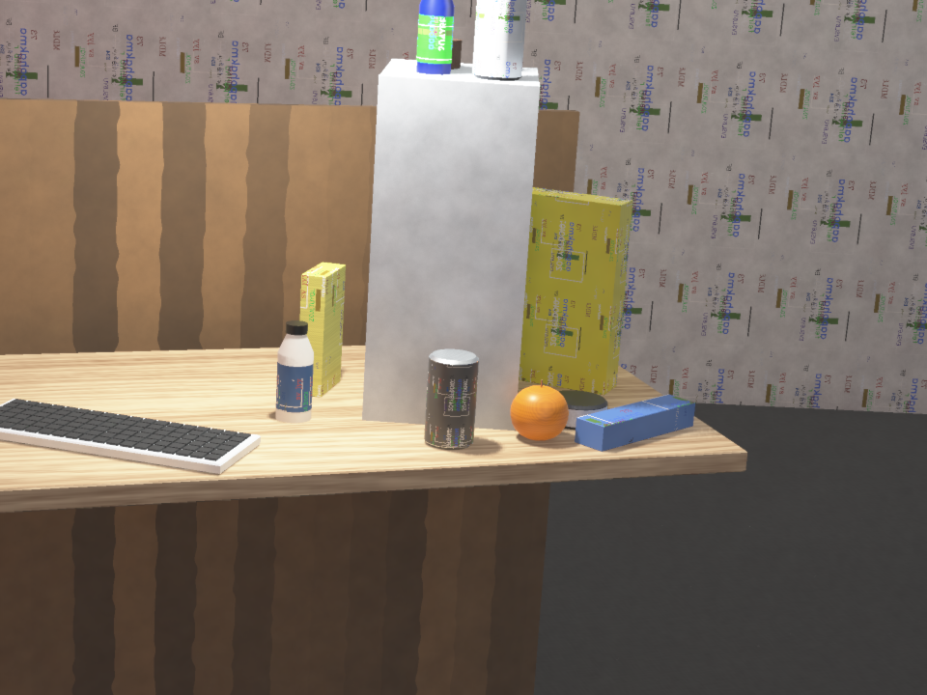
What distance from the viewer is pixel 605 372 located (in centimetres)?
252.0

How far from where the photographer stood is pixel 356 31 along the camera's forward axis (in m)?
4.786

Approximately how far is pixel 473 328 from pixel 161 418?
17.22 inches

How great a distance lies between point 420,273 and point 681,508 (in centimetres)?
206.8

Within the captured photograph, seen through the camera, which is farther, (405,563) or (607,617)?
(607,617)

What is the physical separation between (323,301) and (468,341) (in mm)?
230

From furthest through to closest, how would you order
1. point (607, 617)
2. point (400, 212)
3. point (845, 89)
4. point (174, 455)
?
point (845, 89) → point (607, 617) → point (400, 212) → point (174, 455)

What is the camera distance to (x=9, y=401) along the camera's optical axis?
2275 millimetres

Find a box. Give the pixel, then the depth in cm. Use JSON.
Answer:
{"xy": [575, 290], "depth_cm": 251.1}

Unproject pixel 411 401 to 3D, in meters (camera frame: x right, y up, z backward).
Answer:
(-0.071, -0.073, -2.327)

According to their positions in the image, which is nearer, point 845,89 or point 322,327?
point 322,327

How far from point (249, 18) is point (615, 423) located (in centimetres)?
281.0

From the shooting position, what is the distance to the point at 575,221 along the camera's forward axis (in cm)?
248.8

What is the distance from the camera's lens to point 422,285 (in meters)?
2.285

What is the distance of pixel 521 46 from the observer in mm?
2254

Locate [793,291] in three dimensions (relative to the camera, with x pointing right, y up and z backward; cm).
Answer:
(97.6, 16.7, -502.8)

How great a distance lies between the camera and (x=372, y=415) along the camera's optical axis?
2.334 m

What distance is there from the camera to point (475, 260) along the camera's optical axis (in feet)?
7.460
